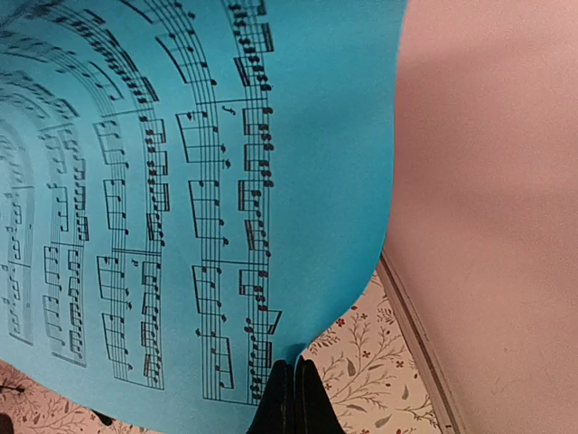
Operator: Distance of pixel (399,334) from the lens? (Unit: centimeters) Just the number.
Robot: 50.0
Operator: Quick one: depth of pixel (517,256)? (Unit: centimeters) Just the number.
Robot: 24.2
Operator: Which is the more distant of pixel (313,182) and pixel (501,221)?
Robot: pixel (501,221)
Operator: how far away is pixel (173,209) from pixel (313,182)
(Unit: centimeters) Just the number.
Robot: 4.9
